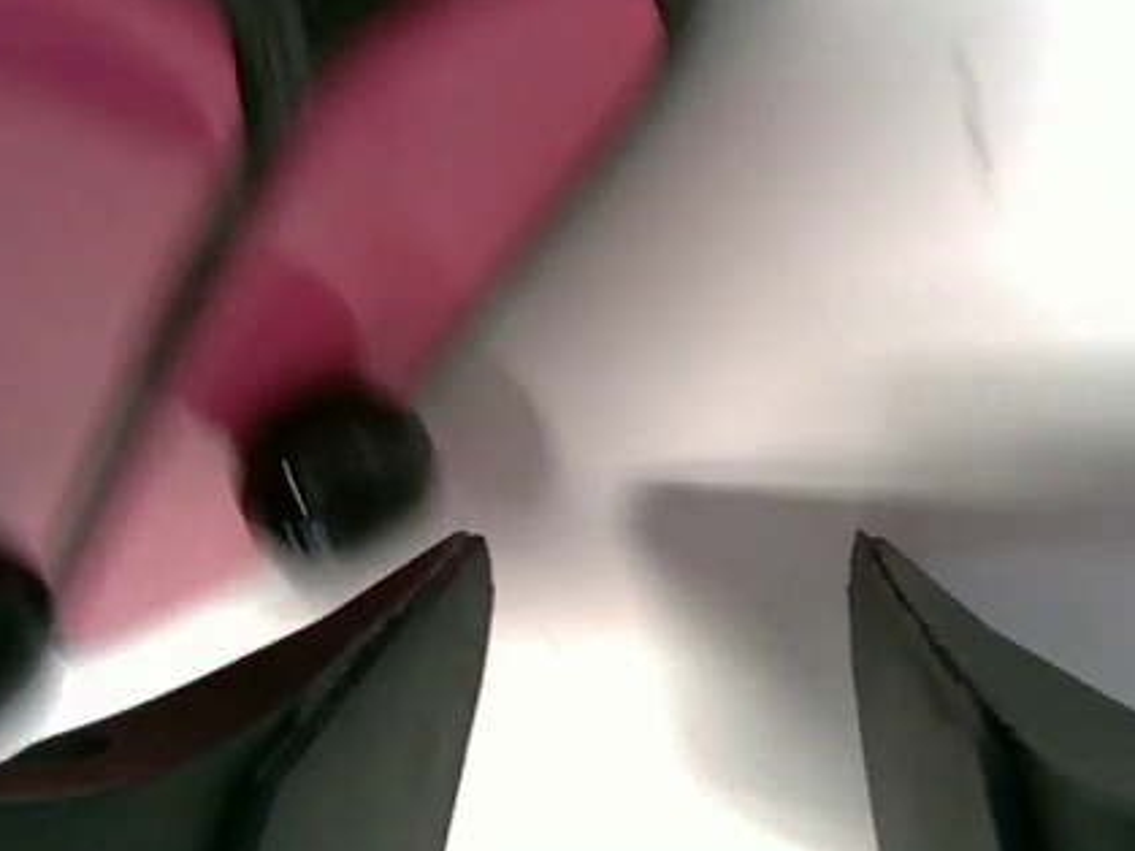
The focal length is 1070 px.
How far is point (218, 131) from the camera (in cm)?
9.2
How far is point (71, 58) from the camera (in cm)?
7.6
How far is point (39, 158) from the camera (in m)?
0.08
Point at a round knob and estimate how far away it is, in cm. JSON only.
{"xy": [334, 472], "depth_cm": 15.6}
